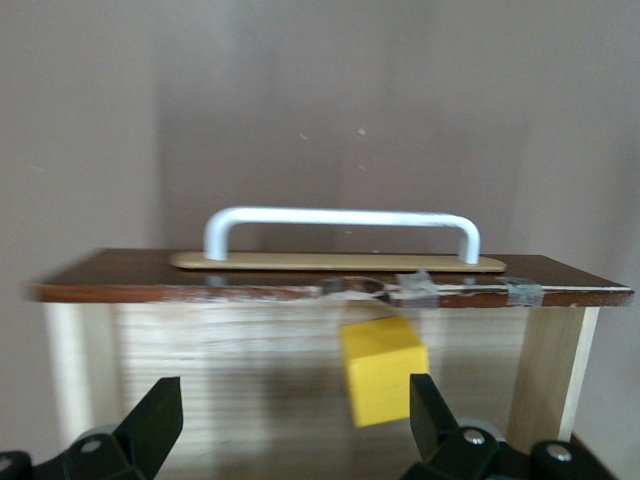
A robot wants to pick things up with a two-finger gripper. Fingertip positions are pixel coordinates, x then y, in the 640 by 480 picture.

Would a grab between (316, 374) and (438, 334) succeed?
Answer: Yes

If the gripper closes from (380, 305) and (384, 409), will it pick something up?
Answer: Yes

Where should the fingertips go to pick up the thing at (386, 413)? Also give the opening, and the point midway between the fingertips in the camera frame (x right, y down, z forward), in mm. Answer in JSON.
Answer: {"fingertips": [[327, 382], [430, 338]], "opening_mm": 75, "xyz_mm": [38, 80, 260]}

